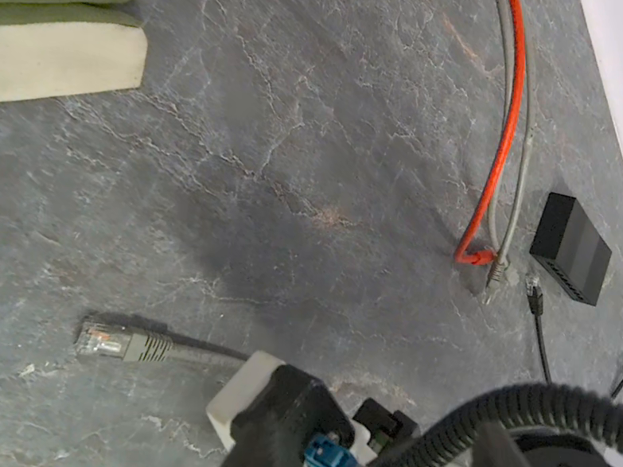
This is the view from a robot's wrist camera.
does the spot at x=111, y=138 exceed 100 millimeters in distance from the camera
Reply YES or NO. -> YES
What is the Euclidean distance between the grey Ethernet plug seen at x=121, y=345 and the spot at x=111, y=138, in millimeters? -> 94 millimeters
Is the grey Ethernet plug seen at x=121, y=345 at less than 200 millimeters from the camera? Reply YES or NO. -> NO
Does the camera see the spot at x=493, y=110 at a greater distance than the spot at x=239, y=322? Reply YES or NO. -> YES
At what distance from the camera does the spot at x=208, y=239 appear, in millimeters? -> 297 millimeters
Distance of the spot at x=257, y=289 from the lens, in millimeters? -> 326 millimeters
